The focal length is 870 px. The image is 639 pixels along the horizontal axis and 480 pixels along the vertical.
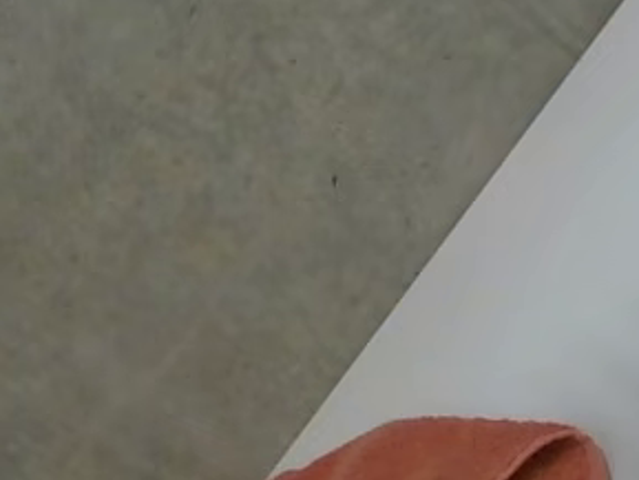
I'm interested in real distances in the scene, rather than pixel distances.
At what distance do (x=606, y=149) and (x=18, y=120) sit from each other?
409 mm

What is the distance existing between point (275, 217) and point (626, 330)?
34.3 centimetres

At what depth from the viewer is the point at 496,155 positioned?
68.9 centimetres

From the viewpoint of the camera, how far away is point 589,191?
0.51 meters

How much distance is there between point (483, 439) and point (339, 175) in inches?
12.38

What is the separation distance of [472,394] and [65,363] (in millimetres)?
333

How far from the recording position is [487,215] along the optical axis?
0.65 metres

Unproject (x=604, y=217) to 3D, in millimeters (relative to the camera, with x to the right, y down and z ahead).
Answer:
(160, -12, 473)

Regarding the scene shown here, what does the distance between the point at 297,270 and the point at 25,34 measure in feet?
0.85

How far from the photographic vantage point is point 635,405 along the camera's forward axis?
1.142 feet

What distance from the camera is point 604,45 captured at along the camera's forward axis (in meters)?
0.65

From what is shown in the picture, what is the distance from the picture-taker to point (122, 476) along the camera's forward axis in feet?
2.30

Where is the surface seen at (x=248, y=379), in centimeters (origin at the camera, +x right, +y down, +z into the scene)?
(-5.3, 10.7, 69.8)

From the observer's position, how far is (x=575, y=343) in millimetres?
419

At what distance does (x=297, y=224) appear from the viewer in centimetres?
68.0

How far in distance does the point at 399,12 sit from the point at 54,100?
0.26m

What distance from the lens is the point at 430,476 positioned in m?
0.42

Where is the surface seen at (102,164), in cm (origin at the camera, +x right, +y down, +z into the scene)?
(-15.5, -5.6, 65.5)
